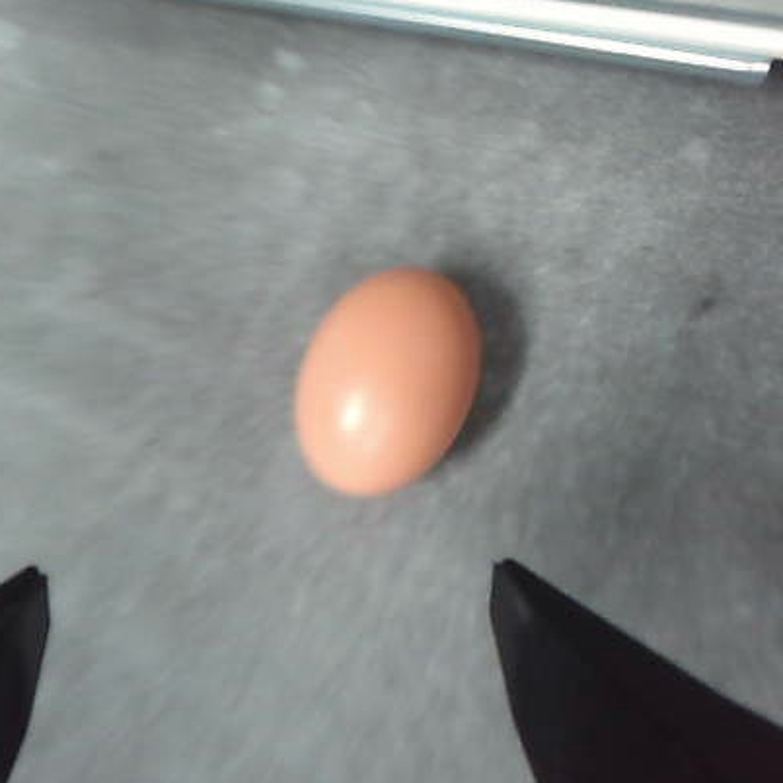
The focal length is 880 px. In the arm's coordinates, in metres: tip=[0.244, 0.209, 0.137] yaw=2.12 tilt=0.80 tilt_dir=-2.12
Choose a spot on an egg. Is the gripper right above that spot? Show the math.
Egg: at (386, 380)
Spot straight below the gripper: (461, 631)
Error right in the image ≈ -0.006 m
Error up in the image ≈ 0.055 m
Image right, in the arm's axes = (cos(yaw), sin(yaw)) = (cos(2.12), sin(2.12)) = (-0.522, 0.853)
Image up, in the arm's axes = (-sin(yaw), cos(yaw)) = (-0.853, -0.522)
Move = error right * image right + error up * image up = -0.006 * (-0.522, 0.853) + 0.055 * (-0.853, -0.522) = (-0.044, -0.034) m
Target = tip + move = (0.244, 0.209) + (-0.044, -0.034) = (0.200, 0.175) m
Distance to move = sqrt((-0.044)^2 + (-0.034)^2) = 0.056 m
Lined up (within 0.02 m)? 0.056 >= 0.02, so no
